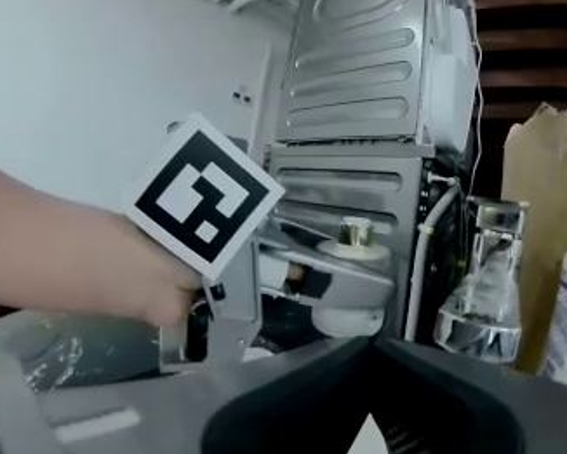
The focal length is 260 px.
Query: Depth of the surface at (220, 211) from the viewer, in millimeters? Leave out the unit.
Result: 145
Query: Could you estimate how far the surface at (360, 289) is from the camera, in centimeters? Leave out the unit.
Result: 18.2
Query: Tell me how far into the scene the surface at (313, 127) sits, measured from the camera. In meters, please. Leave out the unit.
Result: 0.701
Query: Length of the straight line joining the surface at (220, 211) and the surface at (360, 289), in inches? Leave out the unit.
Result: 4.3
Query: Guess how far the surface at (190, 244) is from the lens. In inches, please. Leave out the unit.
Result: 5.7
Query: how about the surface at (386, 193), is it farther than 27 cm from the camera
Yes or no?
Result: yes
